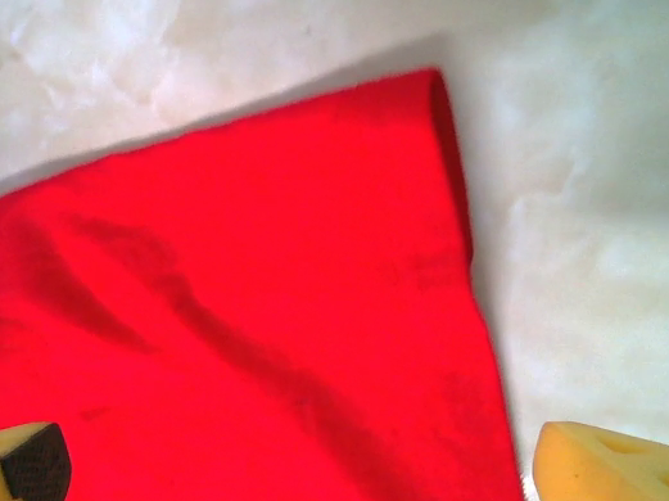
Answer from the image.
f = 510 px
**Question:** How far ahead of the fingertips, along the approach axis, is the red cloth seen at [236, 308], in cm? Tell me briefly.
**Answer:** Looks like 8.1 cm.

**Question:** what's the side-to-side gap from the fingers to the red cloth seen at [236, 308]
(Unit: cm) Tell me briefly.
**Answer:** Approximately 2.1 cm left.

